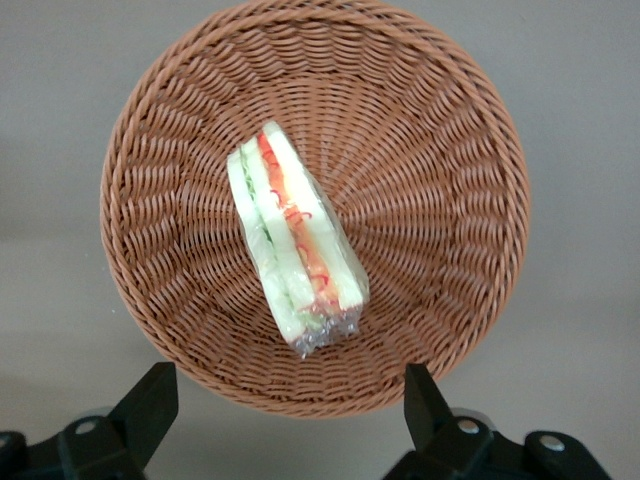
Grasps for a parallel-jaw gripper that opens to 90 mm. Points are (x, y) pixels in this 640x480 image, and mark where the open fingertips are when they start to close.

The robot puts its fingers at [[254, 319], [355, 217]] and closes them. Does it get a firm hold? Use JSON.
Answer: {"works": true}

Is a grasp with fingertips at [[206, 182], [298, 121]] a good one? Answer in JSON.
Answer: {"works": false, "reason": "off_balance"}

